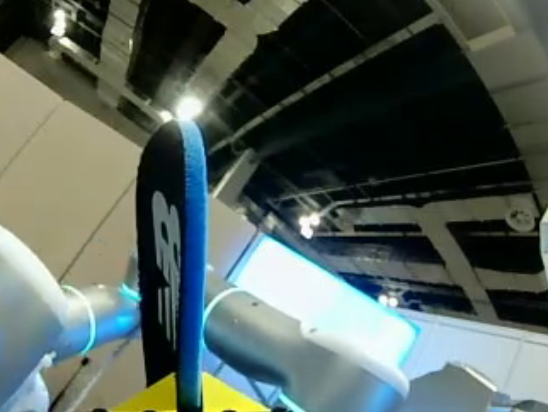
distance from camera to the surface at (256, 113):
26.5 feet
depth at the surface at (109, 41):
25.0 feet
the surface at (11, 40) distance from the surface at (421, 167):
36.3 feet
